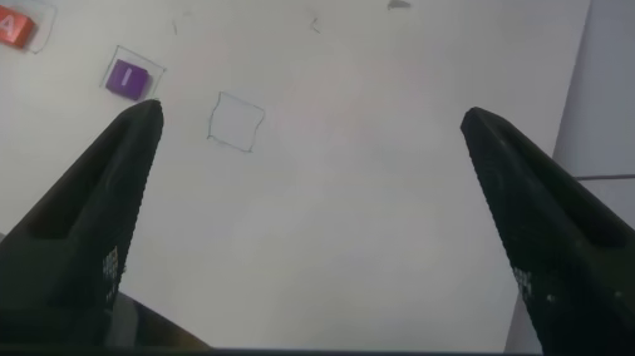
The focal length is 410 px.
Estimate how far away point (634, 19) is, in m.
0.46
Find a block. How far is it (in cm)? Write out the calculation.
Position in the image: (9, 25)
Edge pixels: (2, 41), (17, 11)
Size in pixels = √((17 - 2)² + (41 - 11)²) = 34 px
True size ≈ 3.1 cm
Depth = focal length × true size / size in pixels = 410 × 3.1 / 34 = 37.4 cm
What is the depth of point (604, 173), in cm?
43.3
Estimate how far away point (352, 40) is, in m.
0.45
